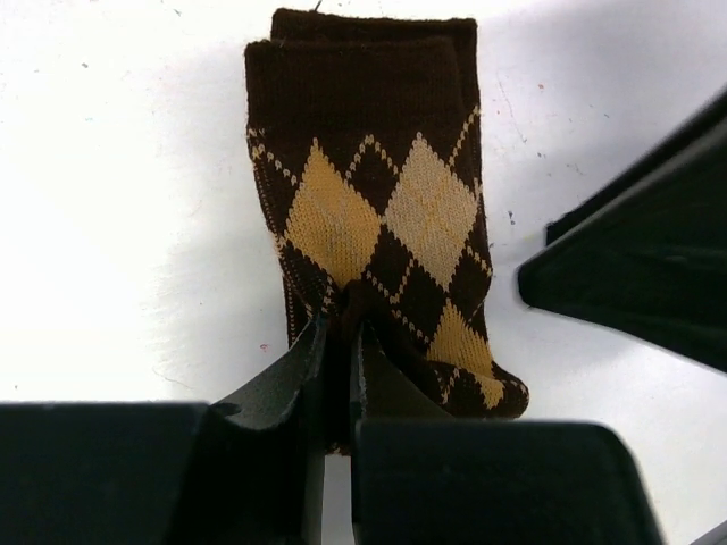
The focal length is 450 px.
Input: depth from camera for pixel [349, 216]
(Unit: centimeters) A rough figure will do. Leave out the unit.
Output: 14
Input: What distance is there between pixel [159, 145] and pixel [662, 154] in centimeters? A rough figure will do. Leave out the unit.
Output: 16
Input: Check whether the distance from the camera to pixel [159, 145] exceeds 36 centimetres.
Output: No.
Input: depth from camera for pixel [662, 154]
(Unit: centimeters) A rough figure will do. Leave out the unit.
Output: 13
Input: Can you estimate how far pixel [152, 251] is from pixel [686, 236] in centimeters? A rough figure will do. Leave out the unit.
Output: 15
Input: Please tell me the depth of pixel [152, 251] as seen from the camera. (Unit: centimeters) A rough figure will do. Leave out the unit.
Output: 14
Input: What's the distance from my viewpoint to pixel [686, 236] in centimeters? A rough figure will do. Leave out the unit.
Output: 10
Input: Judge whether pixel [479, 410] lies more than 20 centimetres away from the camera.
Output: No.
